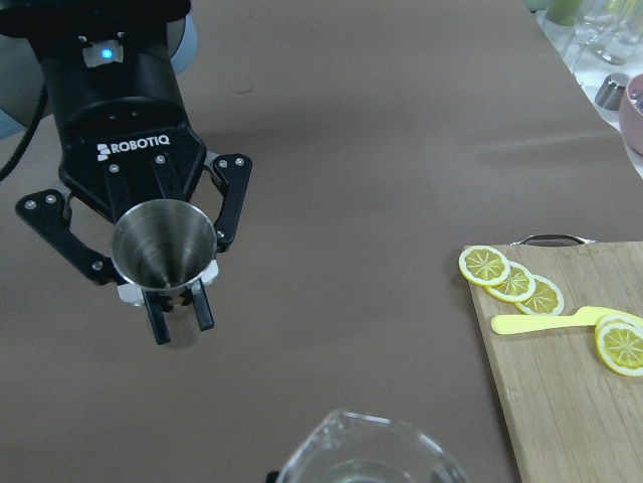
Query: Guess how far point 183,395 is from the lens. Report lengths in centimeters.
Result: Close to 46.4 cm.
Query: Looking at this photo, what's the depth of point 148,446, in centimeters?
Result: Its depth is about 43.5 cm.
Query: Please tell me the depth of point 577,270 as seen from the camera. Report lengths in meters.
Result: About 0.550 m.
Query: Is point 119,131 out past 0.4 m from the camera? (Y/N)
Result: N
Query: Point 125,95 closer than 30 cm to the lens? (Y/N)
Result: Y
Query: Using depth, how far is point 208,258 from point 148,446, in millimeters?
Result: 313 mm
